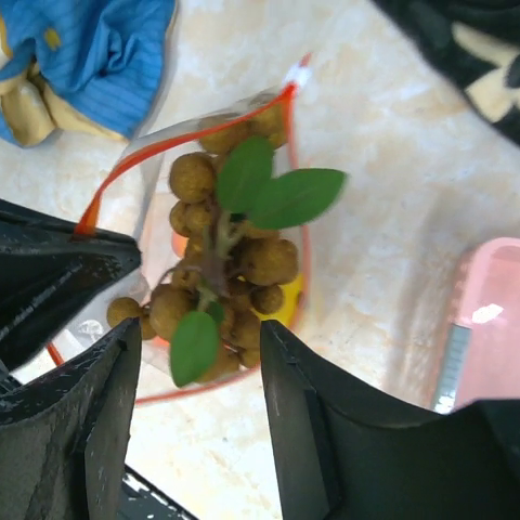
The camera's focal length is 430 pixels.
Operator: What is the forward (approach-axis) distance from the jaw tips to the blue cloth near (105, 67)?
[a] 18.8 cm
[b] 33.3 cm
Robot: b
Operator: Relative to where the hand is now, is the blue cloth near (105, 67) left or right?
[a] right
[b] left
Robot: b
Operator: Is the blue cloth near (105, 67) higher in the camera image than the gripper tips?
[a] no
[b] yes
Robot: b
